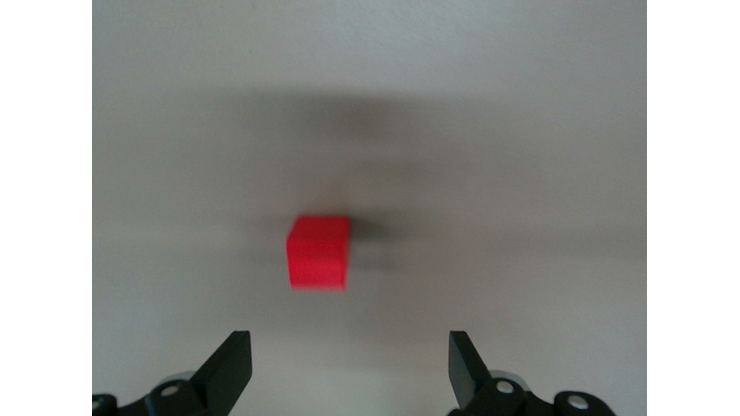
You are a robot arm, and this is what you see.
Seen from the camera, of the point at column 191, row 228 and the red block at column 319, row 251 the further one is the point at column 191, row 228.
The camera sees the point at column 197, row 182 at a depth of 30.2 cm.
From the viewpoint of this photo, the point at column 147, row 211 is 31.6 cm away.
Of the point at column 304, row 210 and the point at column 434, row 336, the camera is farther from the point at column 434, row 336.
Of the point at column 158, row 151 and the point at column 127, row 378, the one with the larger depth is the point at column 127, row 378.
